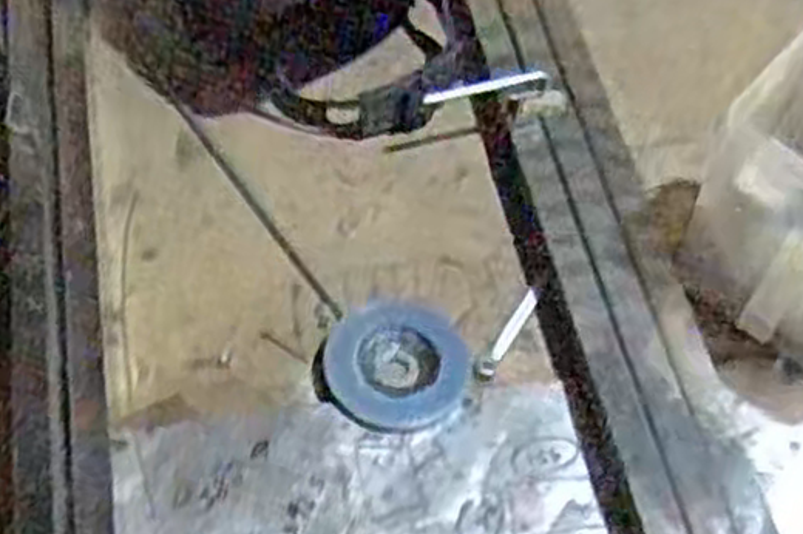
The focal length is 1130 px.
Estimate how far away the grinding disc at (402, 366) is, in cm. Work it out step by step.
Edge pixels: (312, 366), (473, 366)
True size ≈ 10.7 cm
Size in the image = 473 - 312 = 161 px
Distance from the camera = focal length * true size / size in the image = 1130 * 10.7 / 161 = 75.1 cm
